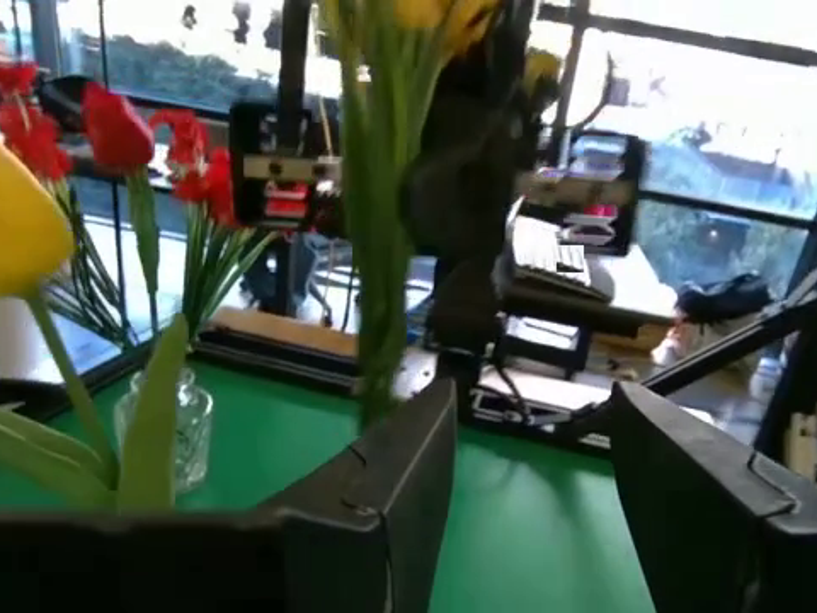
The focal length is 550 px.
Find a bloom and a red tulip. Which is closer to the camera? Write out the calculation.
Bloom: pixel (0, 229), depth ≈ 15.3 cm
Red tulip: pixel (118, 130), depth ≈ 29.2 cm
Depths: 15.3 < 29.2
Answer: bloom
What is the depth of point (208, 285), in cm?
42.9
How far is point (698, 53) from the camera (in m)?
3.055
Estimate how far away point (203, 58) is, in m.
3.134
